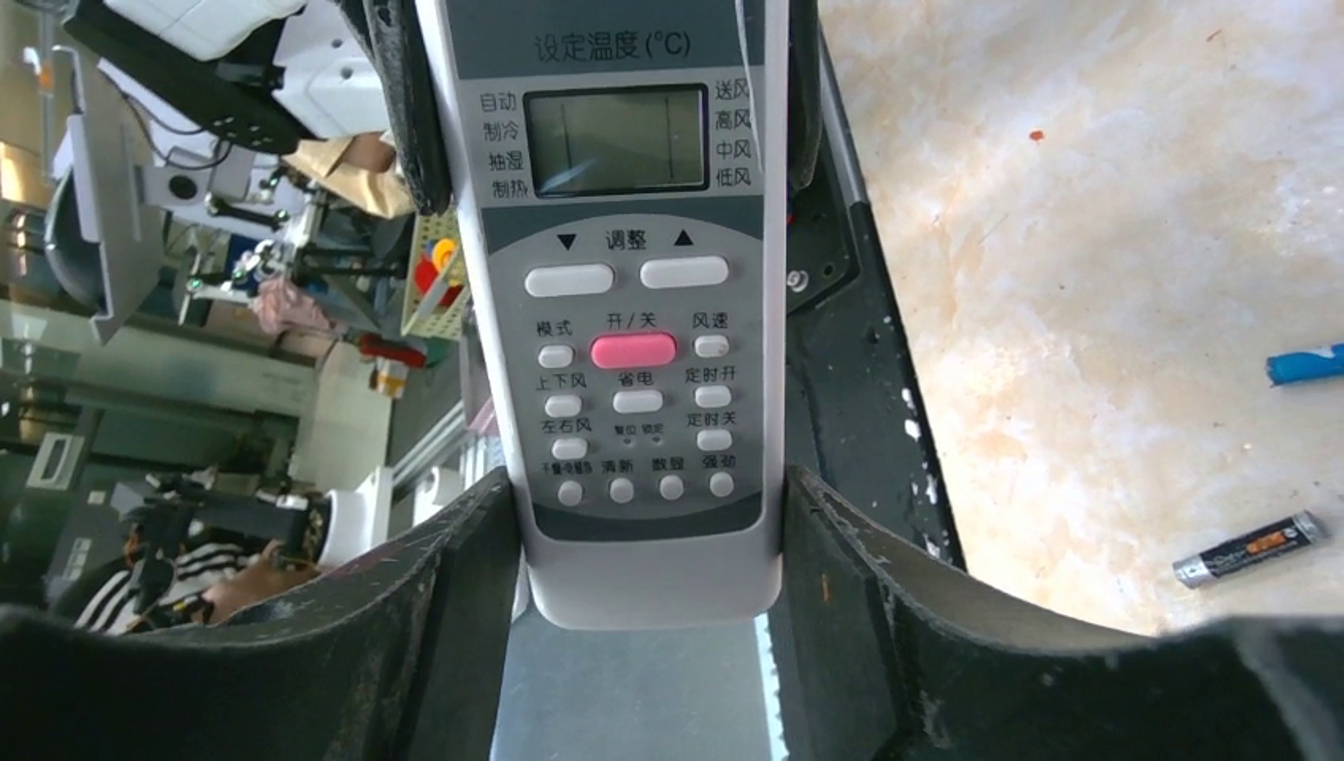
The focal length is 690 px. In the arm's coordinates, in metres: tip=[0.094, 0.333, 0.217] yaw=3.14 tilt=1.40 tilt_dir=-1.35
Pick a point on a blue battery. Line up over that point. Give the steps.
Blue battery: pixel (1303, 365)
Spot straight below the gripper: (1071, 572)
Gap right in the picture ≈ 0.090 m
Gap up in the picture ≈ 0.052 m
Picture right, in the arm's axes = (cos(yaw), sin(yaw)) = (cos(3.14), sin(3.14)) = (-1.000, 0.002)
Picture up, in the arm's axes = (-sin(yaw), cos(yaw)) = (-0.002, -1.000)
Move = gap right * picture right + gap up * picture up = 0.090 * (-1.000, 0.002) + 0.052 * (-0.002, -1.000) = (-0.090, -0.052) m
New position = tip + move = (0.094, 0.333) + (-0.090, -0.052) = (0.004, 0.281) m
Distance to move = sqrt((-0.090)^2 + (-0.052)^2) = 0.104 m
Lined up before moving (within 0.02 m)? 0.104 >= 0.02, so no
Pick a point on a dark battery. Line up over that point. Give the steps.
Dark battery: pixel (1290, 535)
Spot straight below the gripper: (1071, 572)
Gap right in the picture ≈ 0.071 m
Gap up in the picture ≈ 0.001 m
Picture right, in the arm's axes = (cos(yaw), sin(yaw)) = (cos(3.14), sin(3.14)) = (-1.000, 0.002)
Picture up, in the arm's axes = (-sin(yaw), cos(yaw)) = (-0.002, -1.000)
Move = gap right * picture right + gap up * picture up = 0.071 * (-1.000, 0.002) + 0.001 * (-0.002, -1.000) = (-0.071, -0.001) m
New position = tip + move = (0.094, 0.333) + (-0.071, -0.001) = (0.023, 0.332) m
Distance to move = sqrt((-0.071)^2 + (-0.001)^2) = 0.071 m
Lined up before moving (within 0.02 m)? 0.071 >= 0.02, so no
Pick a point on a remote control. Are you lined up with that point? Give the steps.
Remote control: pixel (614, 99)
Spot straight below the gripper: (1071, 572)
Gap right in the picture ≈ 0.053 m (as if seen from straight overhead; perspective puts the point's pixel left of the landing spot)
Gap up in the picture ≈ 0.035 m
Picture right, in the arm's axes = (cos(yaw), sin(yaw)) = (cos(3.14), sin(3.14)) = (-1.000, 0.002)
Picture up, in the arm's axes = (-sin(yaw), cos(yaw)) = (-0.002, -1.000)
Move = gap right * picture right + gap up * picture up = 0.053 * (-1.000, 0.002) + 0.035 * (-0.002, -1.000) = (-0.053, -0.035) m
New position = tip + move = (0.094, 0.333) + (-0.053, -0.035) = (0.041, 0.298) m
Distance to move = sqrt((-0.053)^2 + (-0.035)^2) = 0.064 m
Lined up (within 0.02 m)? 0.064 >= 0.02, so no
